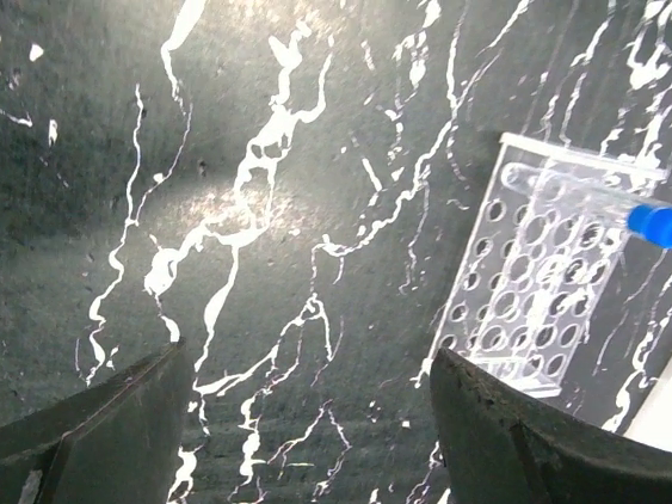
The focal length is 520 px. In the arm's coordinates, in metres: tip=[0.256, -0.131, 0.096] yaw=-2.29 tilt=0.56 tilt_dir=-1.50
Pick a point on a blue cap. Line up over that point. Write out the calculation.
Blue cap: pixel (660, 223)
Where the gripper would land: (231, 251)
Offset right in the picture ≈ 0.132 m
Offset up in the picture ≈ 0.022 m
Picture right, in the arm's axes = (cos(yaw), sin(yaw)) = (cos(-2.29), sin(-2.29)) = (-0.659, -0.752)
Picture up, in the arm's axes = (-sin(yaw), cos(yaw)) = (0.752, -0.659)
Move = offset right × picture right + offset up × picture up = 0.132 × (-0.659, -0.752) + 0.022 × (0.752, -0.659) = (-0.070, -0.114) m
Goal = tip + move = (0.256, -0.131) + (-0.070, -0.114) = (0.186, -0.245) m
Distance to move = √((-0.070)² + (-0.114)²) = 0.134 m
Lined up already (within 0.02 m)? 0.134 ≥ 0.02, so no
